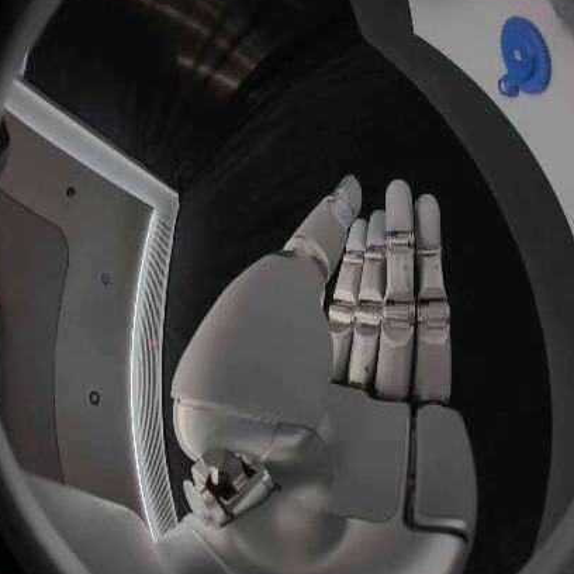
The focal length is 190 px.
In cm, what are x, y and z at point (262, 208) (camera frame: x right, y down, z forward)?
(-10.7, -26.1, 78.7)

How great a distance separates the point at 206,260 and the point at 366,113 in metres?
0.92

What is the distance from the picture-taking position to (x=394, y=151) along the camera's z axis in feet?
1.60

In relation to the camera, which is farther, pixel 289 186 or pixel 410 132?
pixel 289 186

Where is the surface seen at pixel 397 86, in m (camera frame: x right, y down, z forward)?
(0.411, -0.622, 0.505)

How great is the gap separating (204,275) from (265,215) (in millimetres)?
422

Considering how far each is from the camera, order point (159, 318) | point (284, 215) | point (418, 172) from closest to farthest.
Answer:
point (418, 172) → point (284, 215) → point (159, 318)

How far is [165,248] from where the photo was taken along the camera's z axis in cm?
125.8

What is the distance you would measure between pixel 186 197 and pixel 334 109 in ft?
3.90

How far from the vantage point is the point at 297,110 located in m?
0.79

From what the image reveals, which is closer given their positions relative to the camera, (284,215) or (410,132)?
(410,132)

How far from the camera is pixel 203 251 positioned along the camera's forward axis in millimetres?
1006

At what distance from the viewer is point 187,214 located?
4.075ft

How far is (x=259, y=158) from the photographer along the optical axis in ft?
2.89

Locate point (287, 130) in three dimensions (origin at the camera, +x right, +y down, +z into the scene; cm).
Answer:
(-0.9, -59.4, 80.2)

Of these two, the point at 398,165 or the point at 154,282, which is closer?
the point at 398,165

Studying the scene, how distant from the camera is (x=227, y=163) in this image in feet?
3.48

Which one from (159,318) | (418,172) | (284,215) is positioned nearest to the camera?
(418,172)

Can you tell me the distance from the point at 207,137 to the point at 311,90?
0.79m

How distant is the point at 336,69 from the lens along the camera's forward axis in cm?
70.2

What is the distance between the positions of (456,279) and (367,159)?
0.40 m

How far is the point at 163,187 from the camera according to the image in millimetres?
1323

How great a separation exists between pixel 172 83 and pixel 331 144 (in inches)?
39.29
